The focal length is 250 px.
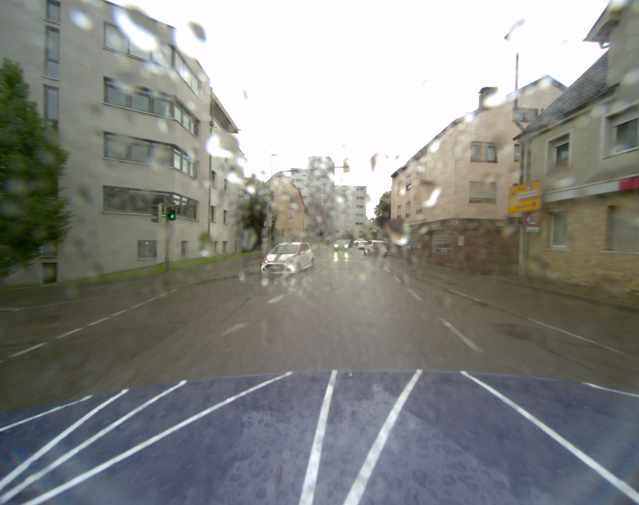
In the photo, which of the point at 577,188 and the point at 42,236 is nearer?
the point at 577,188

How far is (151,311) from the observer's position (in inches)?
273

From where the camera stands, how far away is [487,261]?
643 inches

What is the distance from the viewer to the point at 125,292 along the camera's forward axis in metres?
9.75

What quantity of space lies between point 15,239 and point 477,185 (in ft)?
74.7

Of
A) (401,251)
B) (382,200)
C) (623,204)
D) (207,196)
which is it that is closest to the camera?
(623,204)

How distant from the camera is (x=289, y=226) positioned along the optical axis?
41673mm

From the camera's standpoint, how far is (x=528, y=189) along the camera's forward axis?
9797 mm

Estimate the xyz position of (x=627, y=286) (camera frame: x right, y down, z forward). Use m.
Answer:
(9.32, 1.02, 6.97)

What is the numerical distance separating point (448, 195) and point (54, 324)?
62.7ft

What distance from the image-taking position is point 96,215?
46.3 ft

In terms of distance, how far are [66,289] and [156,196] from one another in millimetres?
9589

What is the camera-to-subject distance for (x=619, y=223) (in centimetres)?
734

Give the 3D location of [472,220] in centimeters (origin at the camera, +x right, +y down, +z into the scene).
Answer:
(1040, -215, 1617)

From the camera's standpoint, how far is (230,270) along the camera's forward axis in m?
13.4

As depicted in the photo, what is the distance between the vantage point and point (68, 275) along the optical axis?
45.3 feet

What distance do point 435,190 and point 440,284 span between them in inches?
460

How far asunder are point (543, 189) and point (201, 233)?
66.9 ft

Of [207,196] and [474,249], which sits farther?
[207,196]

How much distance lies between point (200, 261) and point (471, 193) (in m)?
18.2

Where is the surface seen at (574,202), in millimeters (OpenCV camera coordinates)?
(9394, -1817, 8526)

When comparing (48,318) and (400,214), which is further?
(400,214)

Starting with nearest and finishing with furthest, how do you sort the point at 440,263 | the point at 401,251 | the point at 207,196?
the point at 440,263
the point at 207,196
the point at 401,251
